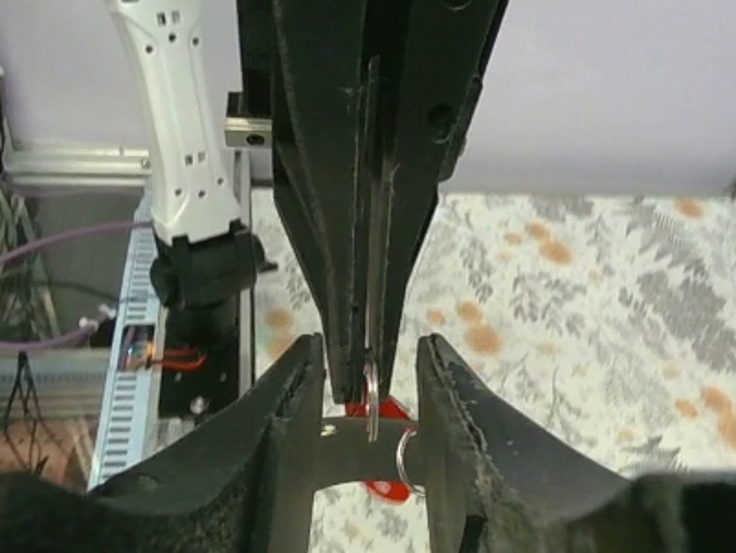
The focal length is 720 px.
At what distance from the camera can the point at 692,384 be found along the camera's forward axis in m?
0.731

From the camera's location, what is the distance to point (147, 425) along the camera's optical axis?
623 mm

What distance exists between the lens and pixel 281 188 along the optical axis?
0.763ft

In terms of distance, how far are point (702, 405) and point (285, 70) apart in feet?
2.209

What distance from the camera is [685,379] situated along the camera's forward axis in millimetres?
736

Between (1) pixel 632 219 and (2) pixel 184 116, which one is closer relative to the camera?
(2) pixel 184 116

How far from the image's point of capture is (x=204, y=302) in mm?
617

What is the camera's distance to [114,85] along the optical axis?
0.831 metres

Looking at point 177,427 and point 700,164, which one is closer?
point 177,427

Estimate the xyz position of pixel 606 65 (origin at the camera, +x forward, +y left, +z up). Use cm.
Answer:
(88.7, -29.9, 26.4)

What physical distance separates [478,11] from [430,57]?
1.5cm

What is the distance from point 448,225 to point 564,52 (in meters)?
0.255

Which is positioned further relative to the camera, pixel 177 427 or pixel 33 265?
pixel 33 265

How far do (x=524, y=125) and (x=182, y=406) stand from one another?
1.871 ft

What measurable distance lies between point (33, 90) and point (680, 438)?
0.788 metres

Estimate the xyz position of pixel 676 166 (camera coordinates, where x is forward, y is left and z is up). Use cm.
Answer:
(101.7, -44.1, 15.8)

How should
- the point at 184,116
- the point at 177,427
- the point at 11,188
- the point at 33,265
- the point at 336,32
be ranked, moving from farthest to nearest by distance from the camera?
the point at 11,188 → the point at 33,265 → the point at 177,427 → the point at 184,116 → the point at 336,32

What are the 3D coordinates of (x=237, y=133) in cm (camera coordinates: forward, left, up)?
(23.2, 4.2, 4.6)

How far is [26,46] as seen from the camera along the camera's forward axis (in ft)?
2.572

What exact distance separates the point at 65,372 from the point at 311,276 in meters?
0.579

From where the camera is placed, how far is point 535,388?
70.4cm

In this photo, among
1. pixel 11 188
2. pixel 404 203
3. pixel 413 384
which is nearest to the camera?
pixel 404 203

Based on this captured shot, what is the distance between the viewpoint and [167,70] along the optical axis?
0.508 m
